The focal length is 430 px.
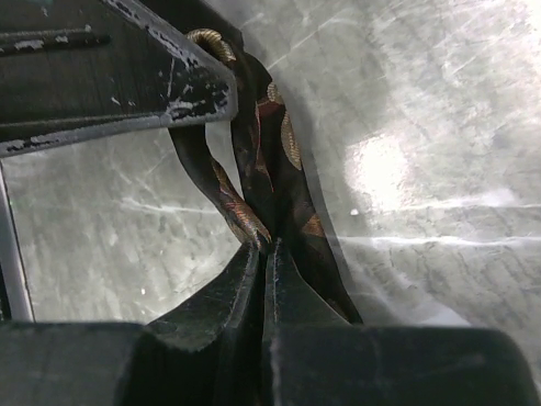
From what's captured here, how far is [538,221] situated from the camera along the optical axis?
12.3 centimetres

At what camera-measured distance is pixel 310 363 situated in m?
0.032

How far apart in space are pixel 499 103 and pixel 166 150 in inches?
5.67

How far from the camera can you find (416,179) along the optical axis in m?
0.142

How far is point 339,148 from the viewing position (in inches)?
6.18

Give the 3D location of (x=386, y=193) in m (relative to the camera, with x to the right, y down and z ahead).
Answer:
(0.040, -0.003, 0.148)

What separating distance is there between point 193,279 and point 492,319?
0.416ft

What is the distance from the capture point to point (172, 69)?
0.351 ft

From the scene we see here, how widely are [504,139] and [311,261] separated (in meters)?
0.072

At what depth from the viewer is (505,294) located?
5.09 inches

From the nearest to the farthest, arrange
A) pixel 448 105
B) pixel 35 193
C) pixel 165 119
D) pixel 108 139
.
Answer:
pixel 165 119 → pixel 448 105 → pixel 108 139 → pixel 35 193

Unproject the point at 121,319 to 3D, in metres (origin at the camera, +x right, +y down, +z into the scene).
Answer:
(-0.081, 0.064, 0.237)

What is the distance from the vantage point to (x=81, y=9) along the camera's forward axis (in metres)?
0.098

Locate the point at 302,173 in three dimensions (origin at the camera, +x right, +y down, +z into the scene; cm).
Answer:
(1.1, -1.0, 15.3)

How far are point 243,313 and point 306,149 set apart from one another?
92 mm

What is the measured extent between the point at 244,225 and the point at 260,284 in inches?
1.02

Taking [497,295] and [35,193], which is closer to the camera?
[497,295]

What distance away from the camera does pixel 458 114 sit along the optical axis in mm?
133

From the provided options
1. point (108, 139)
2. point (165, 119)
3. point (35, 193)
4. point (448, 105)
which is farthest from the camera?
point (35, 193)

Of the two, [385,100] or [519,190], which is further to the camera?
[385,100]

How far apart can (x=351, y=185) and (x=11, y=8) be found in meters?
0.112

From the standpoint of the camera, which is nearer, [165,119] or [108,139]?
[165,119]

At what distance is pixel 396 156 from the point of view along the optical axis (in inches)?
5.72
